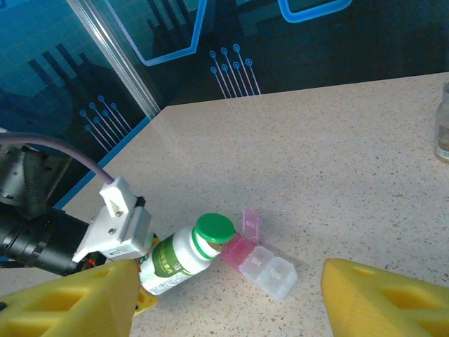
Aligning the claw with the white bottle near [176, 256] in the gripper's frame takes 50 mm to the left and 123 mm down.
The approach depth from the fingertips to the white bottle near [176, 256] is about 137 mm.
